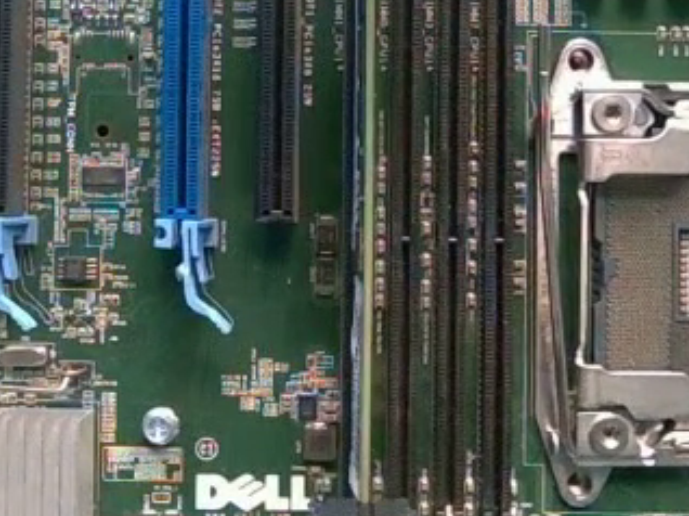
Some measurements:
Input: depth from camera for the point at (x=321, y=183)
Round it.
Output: 0.19 metres
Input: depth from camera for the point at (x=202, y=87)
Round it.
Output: 0.18 metres
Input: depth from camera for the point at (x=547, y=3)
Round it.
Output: 0.19 metres
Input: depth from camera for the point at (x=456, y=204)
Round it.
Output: 0.19 metres
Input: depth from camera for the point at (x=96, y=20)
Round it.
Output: 0.19 metres
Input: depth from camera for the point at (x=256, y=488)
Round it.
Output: 0.19 metres
